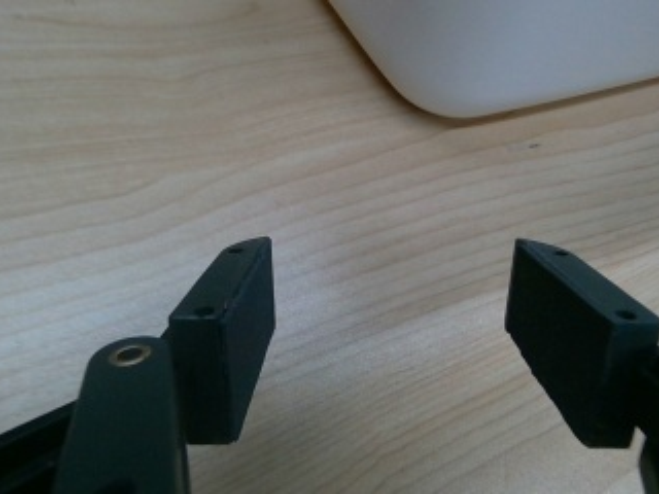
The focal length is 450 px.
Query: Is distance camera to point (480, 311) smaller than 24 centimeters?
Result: yes
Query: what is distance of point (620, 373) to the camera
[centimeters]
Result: around 6.9 centimeters
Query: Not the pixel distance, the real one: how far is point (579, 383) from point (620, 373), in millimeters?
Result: around 8 millimeters
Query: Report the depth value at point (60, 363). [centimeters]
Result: around 11.9 centimeters
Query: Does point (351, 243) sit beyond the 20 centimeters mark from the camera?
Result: no
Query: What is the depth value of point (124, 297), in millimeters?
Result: around 131 millimeters
